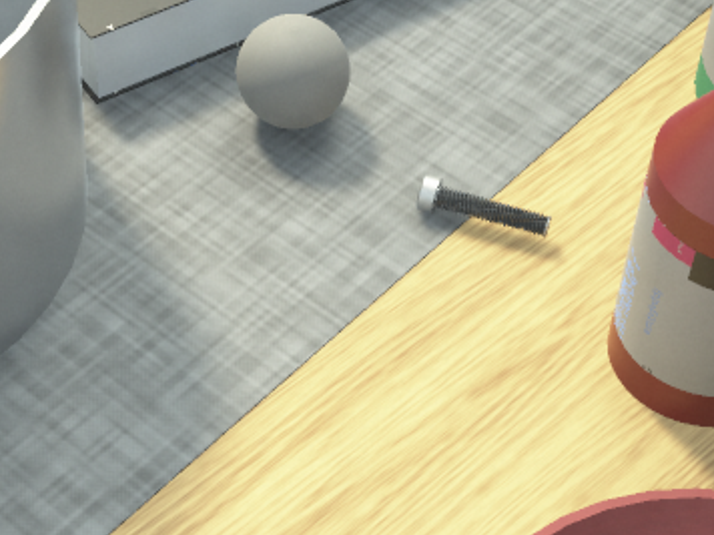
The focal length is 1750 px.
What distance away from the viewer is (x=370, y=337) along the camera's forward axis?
21.94 inches

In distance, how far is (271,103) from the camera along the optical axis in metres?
0.594

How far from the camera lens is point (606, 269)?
1.909 feet

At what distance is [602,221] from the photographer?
59.6 centimetres
